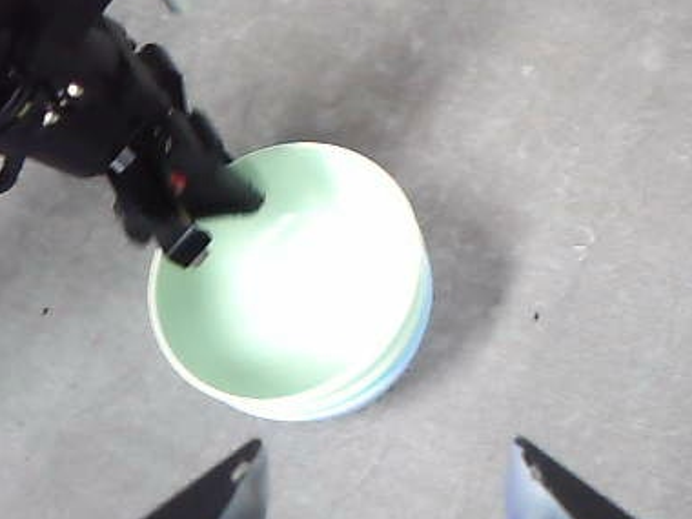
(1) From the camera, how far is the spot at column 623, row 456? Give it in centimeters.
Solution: 41.0cm.
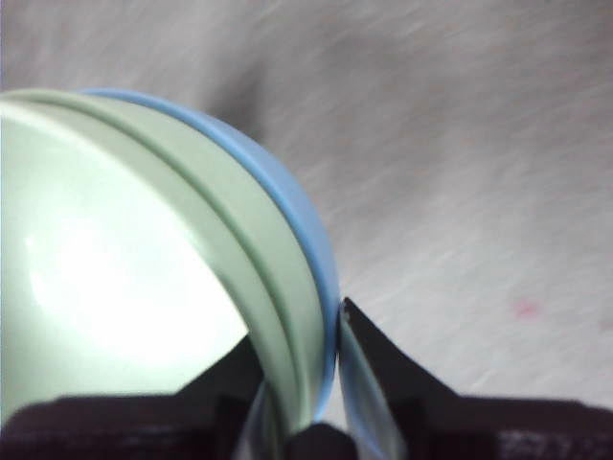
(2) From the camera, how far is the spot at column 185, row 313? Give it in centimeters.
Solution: 14.9cm.
